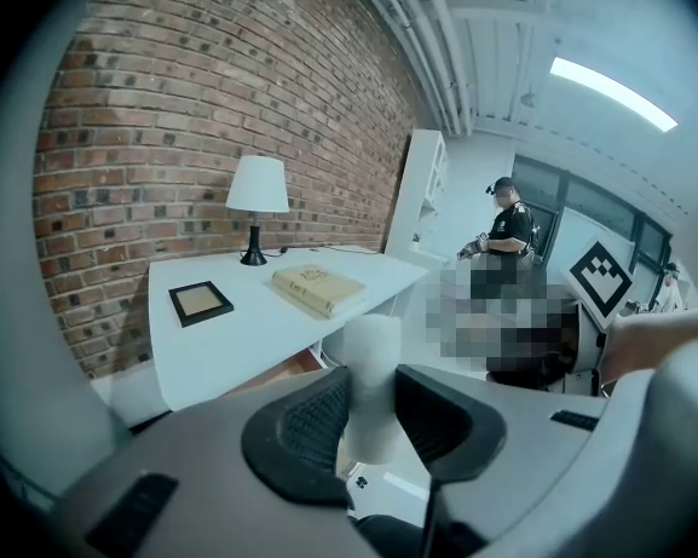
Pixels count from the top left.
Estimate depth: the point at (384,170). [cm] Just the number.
138.3
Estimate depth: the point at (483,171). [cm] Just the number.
199.8
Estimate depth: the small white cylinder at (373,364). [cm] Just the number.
10.4
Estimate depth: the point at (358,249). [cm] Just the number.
124.8
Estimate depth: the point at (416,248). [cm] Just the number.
177.3
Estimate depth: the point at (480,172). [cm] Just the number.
201.8
